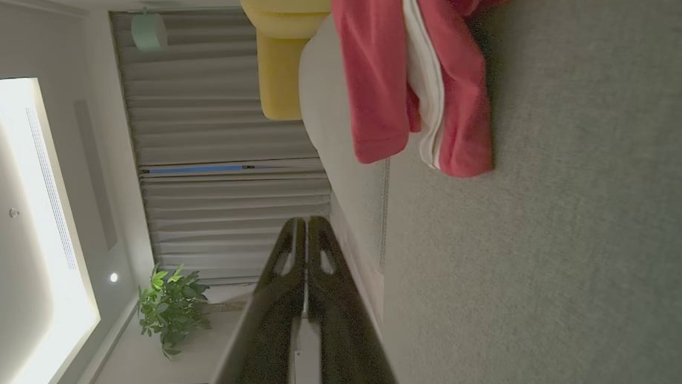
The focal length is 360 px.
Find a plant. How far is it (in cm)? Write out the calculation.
Pixel: (170, 307)
Endpoints: (172, 273), (175, 354)
Apparent size = √((175 - 172)² + (354 - 273)²) = 81 px
Actual size ≈ 75.5 cm
Distance from the camera = focal length × actual size / apparent size = 360 × 75.5 / 81 = 335.6 cm
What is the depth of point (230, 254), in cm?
420.7
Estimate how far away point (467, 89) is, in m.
0.18
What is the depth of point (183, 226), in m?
4.07
